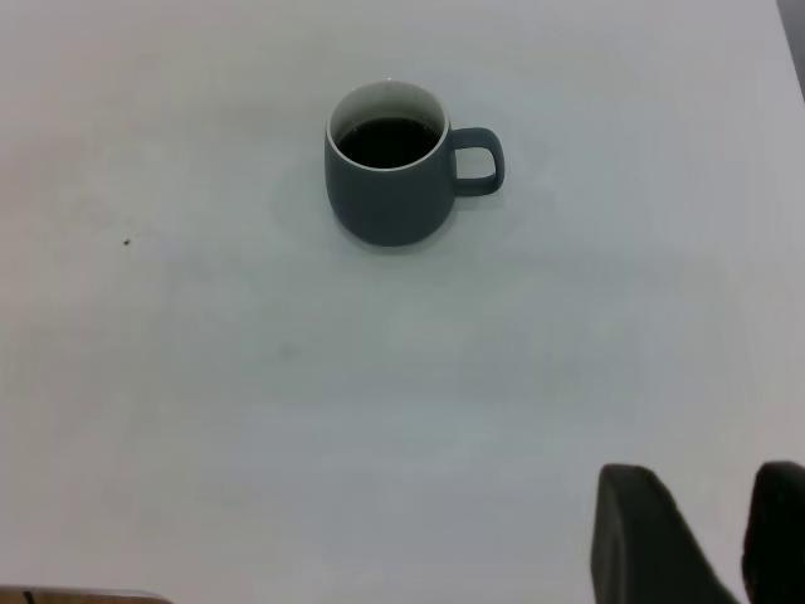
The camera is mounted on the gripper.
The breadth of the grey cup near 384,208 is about 10.3 centimetres.
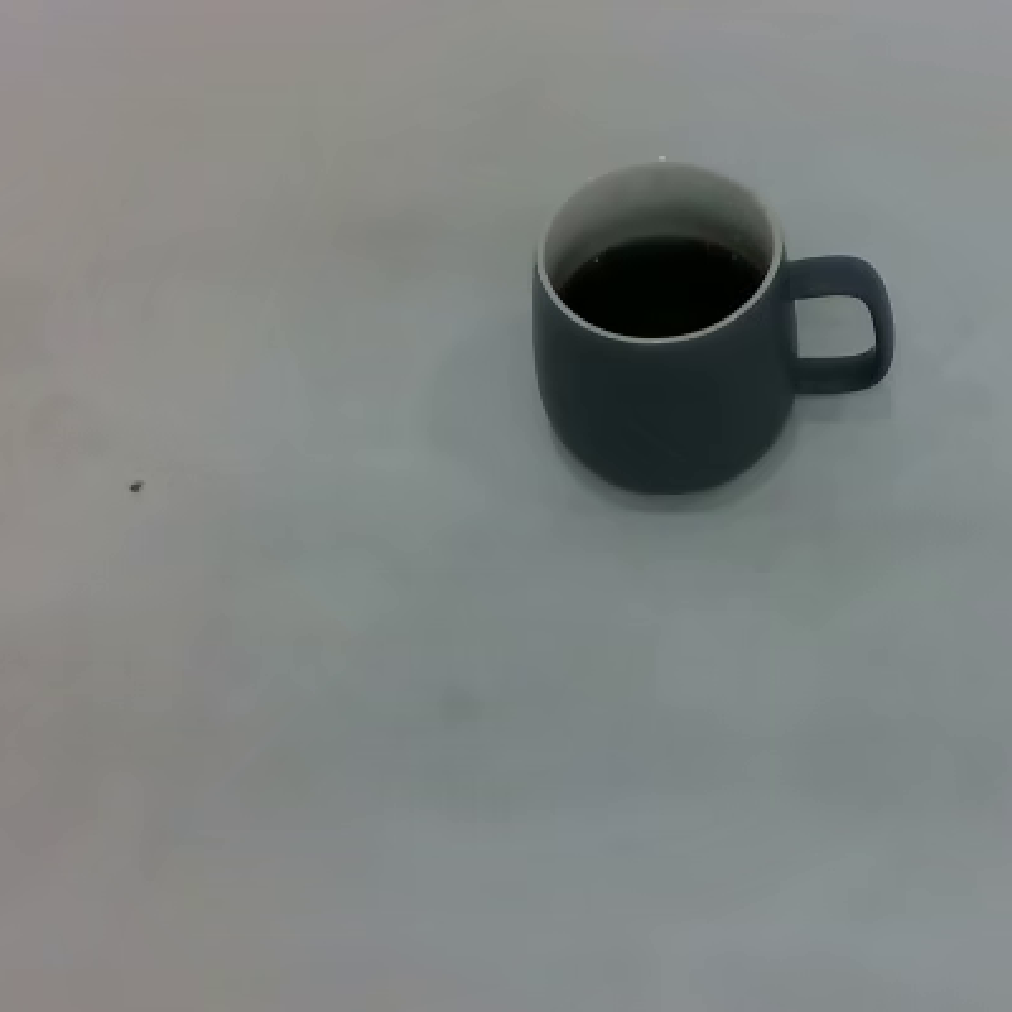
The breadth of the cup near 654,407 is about 10.5 centimetres.
